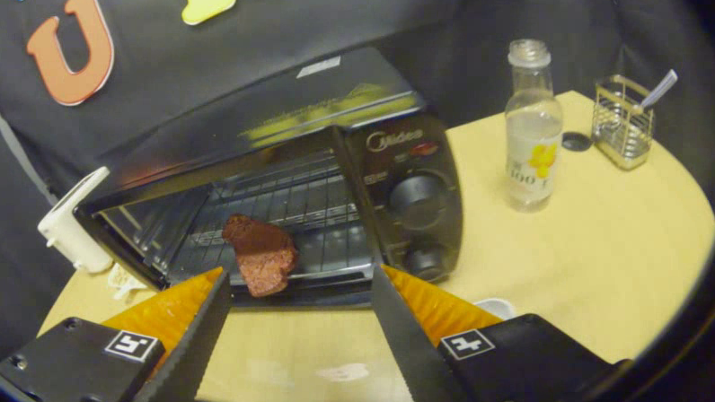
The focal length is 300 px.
distance camera to the spot at (163, 101) - 47 cm
closer to viewer the spot at (262, 26) vs the spot at (498, 325) - The spot at (498, 325)
Euclidean distance the spot at (383, 258) to the spot at (498, 325) - 13 cm
depth at the spot at (383, 258) - 22 cm
sensor-to-spot at (205, 96) distance - 48 cm
